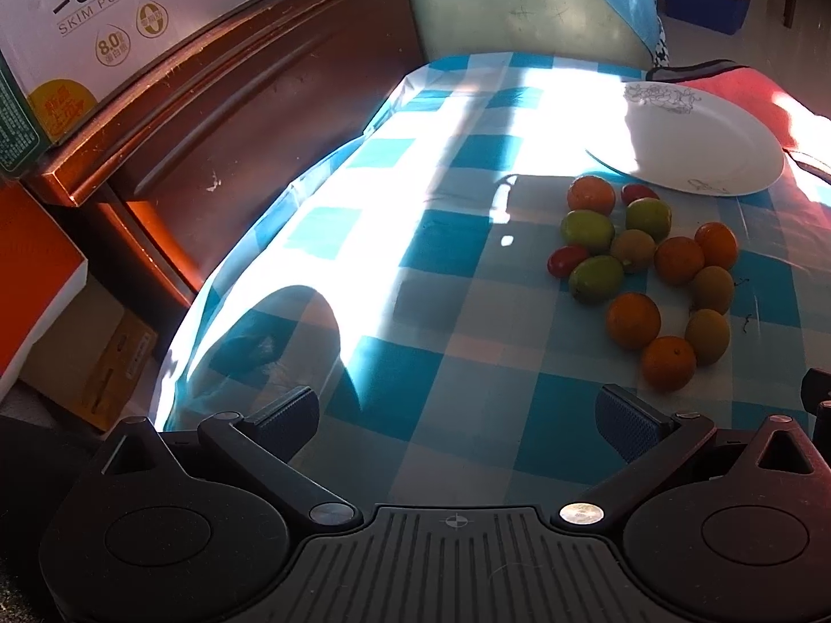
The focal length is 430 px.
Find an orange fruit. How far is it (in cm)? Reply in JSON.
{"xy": [633, 316], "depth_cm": 21.2}
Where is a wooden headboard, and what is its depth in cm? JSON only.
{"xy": [166, 176], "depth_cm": 23.6}
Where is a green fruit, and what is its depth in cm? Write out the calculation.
Position in the image: (595, 280)
Edge pixels: (589, 258), (603, 301)
Span in the image = sqrt((603 - 589)^2 + (301 - 258)^2) = 45 px
True span ≈ 2.6 cm
Distance = focal length * true span / span in the image = 430 * 2.6 / 45 = 24.8 cm
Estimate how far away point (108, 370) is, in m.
0.314
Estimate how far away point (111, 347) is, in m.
0.318
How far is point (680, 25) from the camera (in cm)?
136.4
